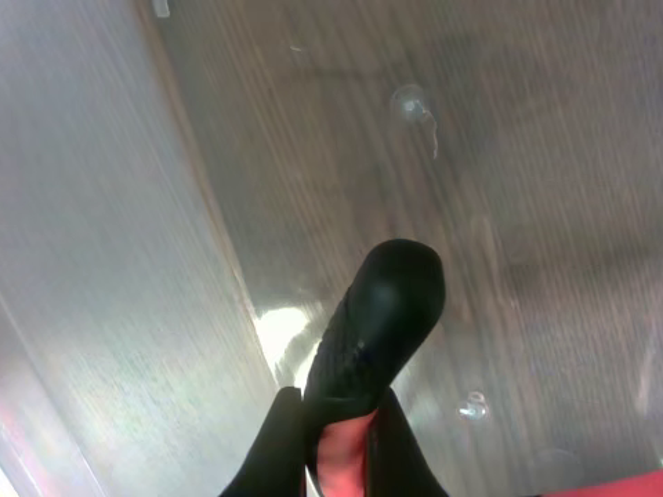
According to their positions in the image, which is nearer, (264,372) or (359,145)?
(359,145)

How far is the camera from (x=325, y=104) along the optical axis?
0.149m

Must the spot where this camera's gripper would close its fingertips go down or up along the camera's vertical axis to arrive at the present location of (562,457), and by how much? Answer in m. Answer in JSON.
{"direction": "down", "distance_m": 0.051}

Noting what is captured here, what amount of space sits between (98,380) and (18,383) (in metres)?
0.048

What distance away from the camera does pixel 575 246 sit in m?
0.151

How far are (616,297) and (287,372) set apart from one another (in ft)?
0.420

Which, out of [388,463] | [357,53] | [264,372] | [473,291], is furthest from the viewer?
[264,372]

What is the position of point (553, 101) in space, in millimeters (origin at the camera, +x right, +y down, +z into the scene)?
(68, -45, 137)

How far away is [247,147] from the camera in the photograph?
159mm

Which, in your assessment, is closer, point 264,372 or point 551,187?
point 551,187

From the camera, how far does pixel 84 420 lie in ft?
0.735

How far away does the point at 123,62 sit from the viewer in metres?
0.156

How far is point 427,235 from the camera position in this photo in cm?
15.9

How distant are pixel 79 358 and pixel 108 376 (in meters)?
0.016

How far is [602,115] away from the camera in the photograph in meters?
0.136

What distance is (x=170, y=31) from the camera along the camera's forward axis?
0.491 feet

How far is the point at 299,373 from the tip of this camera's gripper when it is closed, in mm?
98

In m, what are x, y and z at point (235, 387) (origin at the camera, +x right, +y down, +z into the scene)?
(-0.043, 0.062, 0.199)

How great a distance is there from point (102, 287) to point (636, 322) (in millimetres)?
209

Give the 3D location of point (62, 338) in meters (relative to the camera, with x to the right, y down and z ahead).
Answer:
(-0.125, 0.042, 0.207)

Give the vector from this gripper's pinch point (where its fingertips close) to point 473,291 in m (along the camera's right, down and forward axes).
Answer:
(0.052, -0.019, 0.068)

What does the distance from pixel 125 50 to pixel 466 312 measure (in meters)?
0.154

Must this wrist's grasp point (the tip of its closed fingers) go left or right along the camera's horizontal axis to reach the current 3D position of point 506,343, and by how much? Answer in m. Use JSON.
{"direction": "right", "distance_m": 0.066}

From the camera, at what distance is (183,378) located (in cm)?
20.3

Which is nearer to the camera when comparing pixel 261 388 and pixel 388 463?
pixel 388 463

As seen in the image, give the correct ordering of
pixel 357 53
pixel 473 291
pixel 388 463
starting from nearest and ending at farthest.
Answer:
pixel 388 463 → pixel 357 53 → pixel 473 291

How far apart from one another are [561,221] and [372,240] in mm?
64
